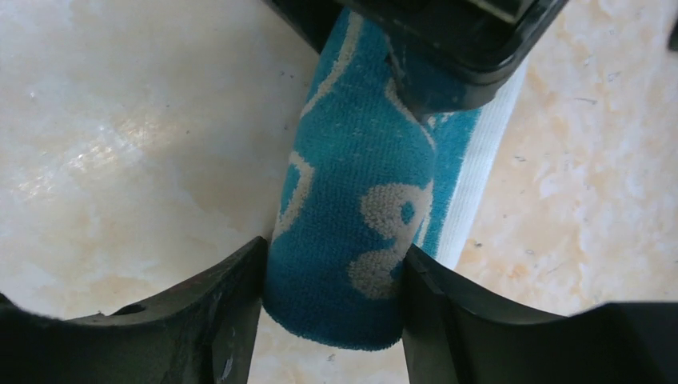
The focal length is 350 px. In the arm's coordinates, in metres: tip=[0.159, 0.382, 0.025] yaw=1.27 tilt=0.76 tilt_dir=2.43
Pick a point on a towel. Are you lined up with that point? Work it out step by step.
Towel: pixel (387, 179)
Where the gripper would land if lowered straight down: (330, 241)
Offset right in the picture ≈ 0.001 m
Offset up in the picture ≈ 0.033 m
Picture right, in the arm's axes = (cos(yaw), sin(yaw)) = (cos(1.27), sin(1.27)) = (0.296, 0.955)
Picture up, in the arm's axes = (-sin(yaw), cos(yaw)) = (-0.955, 0.296)
Move = offset right * picture right + offset up * picture up = 0.001 * (0.296, 0.955) + 0.033 * (-0.955, 0.296) = (-0.031, 0.011) m
Target = tip + move = (0.159, 0.382) + (-0.031, 0.011) = (0.128, 0.393) m
Distance to move = sqrt((-0.031)^2 + 0.011^2) = 0.033 m
Lined up (within 0.02 m)? 0.033 >= 0.02, so no
